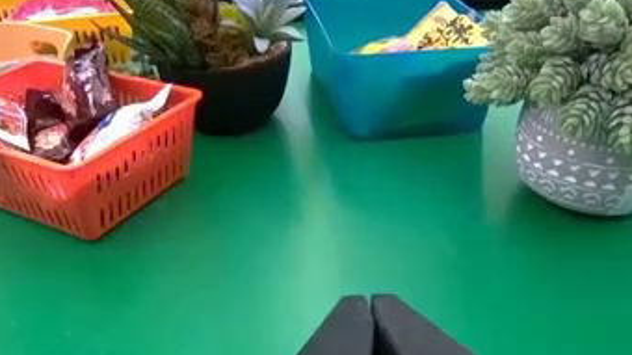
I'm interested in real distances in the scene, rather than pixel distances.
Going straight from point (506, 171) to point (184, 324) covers 237 mm.
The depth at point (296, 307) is 290 mm.
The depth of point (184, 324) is 280 mm.
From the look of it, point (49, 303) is 293 mm from the camera.
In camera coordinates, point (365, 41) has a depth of 583 mm.
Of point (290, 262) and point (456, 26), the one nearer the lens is point (290, 262).
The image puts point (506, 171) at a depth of 405 mm.
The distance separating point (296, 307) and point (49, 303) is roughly 123 mm.
